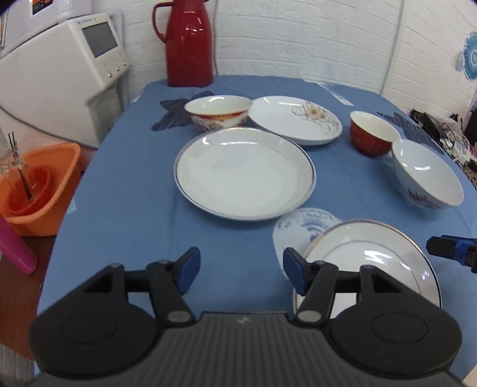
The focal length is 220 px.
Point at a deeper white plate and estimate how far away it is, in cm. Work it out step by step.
Pixel: (244, 173)
Endpoints: (174, 174), (315, 174)
Size in the image = 315 - 174 = 141 px
True size ≈ 17.4 cm
Depth = focal length * true size / size in the image = 220 * 17.4 / 141 = 27.1 cm
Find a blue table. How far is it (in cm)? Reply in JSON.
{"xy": [125, 190], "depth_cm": 27.1}
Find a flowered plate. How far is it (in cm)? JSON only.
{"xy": [295, 119], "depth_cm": 42.6}
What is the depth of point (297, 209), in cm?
26.9
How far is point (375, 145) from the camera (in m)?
0.33
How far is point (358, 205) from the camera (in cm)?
27.9
